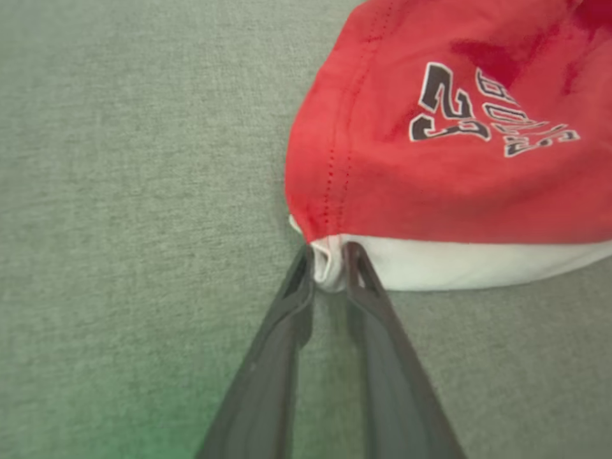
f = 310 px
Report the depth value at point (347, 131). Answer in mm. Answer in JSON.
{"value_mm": 109}
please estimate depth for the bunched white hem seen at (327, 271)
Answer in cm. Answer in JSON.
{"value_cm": 9.5}
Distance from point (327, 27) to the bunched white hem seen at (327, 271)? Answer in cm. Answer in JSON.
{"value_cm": 14.1}
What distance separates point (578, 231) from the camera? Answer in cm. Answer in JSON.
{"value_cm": 10.4}
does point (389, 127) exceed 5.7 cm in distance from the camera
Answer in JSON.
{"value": true}
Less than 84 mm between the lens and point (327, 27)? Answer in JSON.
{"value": false}
